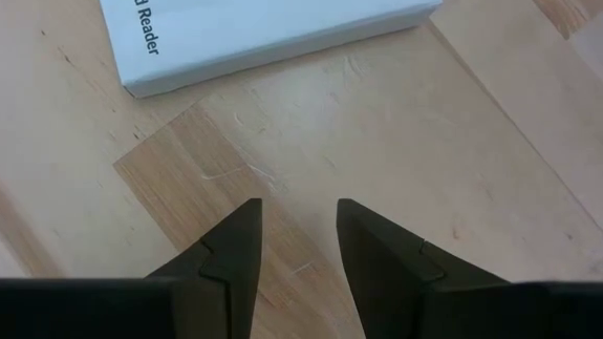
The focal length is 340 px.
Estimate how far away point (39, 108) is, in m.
0.11
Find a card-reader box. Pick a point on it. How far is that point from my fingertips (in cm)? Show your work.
Where the fingertips would meet: at (300, 209), depth ~ 10.9 cm
Card-reader box: at (245, 14), depth ~ 11.0 cm
Forward = object depth - fingertip depth = 11.0 - 10.9 = 0.1 cm
Right of the fingertips ~ -1.8 cm
Down from the fingertips ~ -6.3 cm
Distance = sqrt(forward**2 + right**2 + down**2) = sqrt(0.1**2 + (-1.8)**2 + (-6.3)**2) = 6.6 cm
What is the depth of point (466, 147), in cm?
12.9
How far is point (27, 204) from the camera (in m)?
0.11
